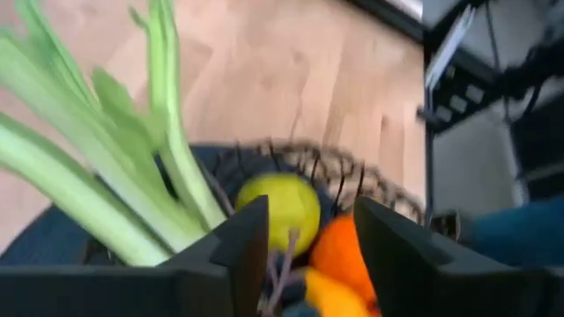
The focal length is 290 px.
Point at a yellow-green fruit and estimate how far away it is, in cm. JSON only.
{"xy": [294, 210], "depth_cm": 22.6}
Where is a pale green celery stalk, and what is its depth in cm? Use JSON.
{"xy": [32, 157], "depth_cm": 12.6}
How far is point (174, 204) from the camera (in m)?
0.155
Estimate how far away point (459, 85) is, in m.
0.664
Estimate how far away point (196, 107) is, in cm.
34.7
